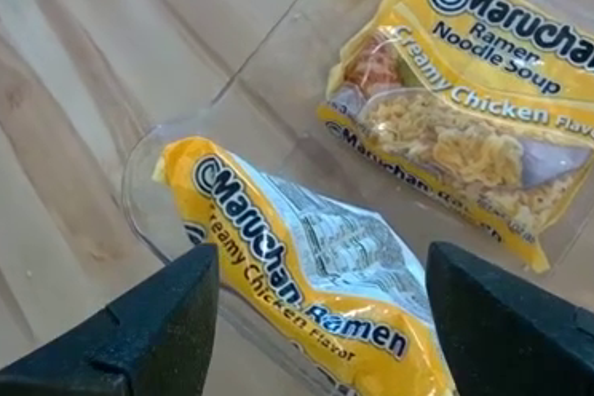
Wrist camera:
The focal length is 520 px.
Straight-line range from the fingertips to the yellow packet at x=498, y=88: 0.18 m.
